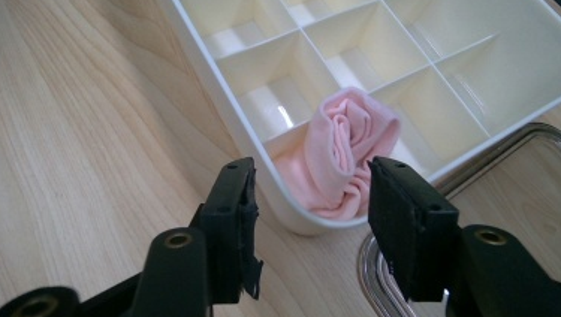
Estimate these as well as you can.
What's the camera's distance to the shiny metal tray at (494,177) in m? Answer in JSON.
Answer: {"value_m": 0.234}
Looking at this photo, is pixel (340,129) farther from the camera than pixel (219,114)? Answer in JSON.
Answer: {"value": false}
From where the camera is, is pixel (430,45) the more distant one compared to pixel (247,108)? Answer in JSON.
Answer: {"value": true}
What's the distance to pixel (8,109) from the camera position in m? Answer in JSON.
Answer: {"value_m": 0.214}
